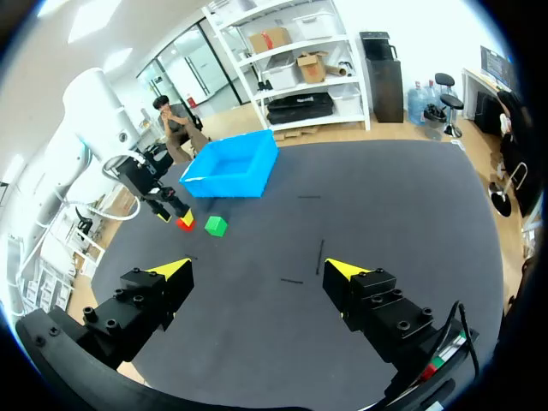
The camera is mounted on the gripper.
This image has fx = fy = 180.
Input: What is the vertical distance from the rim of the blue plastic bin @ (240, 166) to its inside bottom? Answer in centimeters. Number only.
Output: 7.0
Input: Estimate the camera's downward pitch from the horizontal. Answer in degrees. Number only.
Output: 47
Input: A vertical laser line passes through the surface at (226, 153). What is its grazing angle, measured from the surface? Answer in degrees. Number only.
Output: 4
